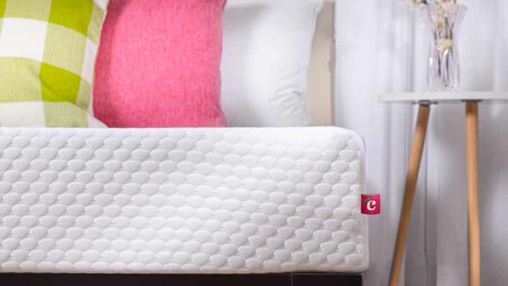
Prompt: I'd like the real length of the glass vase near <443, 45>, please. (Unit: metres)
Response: 0.20

